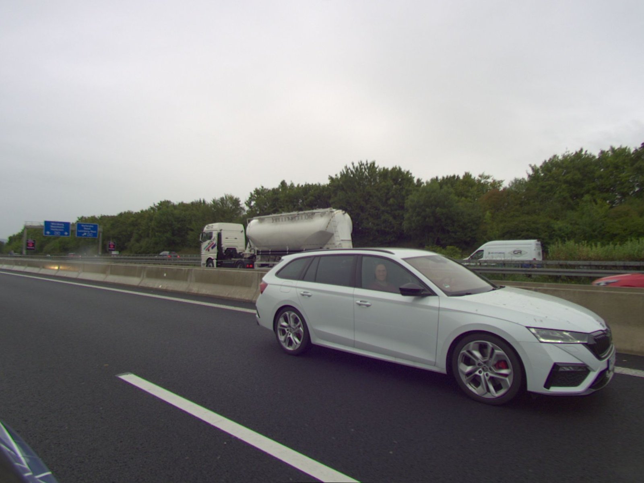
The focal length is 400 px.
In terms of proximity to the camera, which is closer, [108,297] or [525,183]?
[108,297]

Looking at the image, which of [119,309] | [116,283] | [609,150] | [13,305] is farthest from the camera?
[609,150]

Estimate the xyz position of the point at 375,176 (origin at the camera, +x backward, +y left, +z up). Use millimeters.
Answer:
(-57899, -7821, 9146)

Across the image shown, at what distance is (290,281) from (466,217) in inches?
1698

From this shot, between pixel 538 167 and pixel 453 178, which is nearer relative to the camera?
pixel 538 167

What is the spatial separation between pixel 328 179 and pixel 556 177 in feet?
107

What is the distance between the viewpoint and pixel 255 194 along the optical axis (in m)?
77.9

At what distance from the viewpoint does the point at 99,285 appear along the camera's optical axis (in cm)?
1744

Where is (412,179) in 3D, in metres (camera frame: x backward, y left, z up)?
(-55.22, -12.58, 8.37)

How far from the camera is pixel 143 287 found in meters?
15.2

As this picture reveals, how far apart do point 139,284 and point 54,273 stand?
1129 centimetres

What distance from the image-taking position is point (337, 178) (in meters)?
64.1

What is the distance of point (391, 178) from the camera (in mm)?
56808

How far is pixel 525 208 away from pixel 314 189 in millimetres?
34104

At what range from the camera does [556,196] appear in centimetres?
4311

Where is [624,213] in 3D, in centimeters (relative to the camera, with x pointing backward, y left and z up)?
(-3631, -2779, 246)

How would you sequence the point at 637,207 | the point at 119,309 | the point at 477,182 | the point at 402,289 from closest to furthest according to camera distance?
1. the point at 402,289
2. the point at 119,309
3. the point at 637,207
4. the point at 477,182

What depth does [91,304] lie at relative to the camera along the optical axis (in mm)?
11165

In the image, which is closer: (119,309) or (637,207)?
(119,309)

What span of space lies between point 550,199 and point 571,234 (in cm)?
726

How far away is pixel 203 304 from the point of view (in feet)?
35.3

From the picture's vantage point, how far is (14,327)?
26.0 feet

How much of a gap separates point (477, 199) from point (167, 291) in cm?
4651
